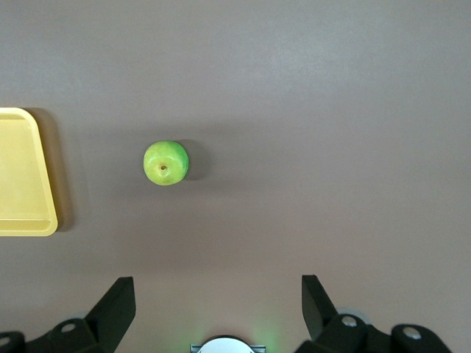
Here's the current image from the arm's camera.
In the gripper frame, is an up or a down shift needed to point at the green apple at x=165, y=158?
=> up
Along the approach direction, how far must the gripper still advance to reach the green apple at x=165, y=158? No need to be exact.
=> 34 centimetres
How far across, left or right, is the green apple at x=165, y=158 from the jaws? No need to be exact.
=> 11 centimetres left
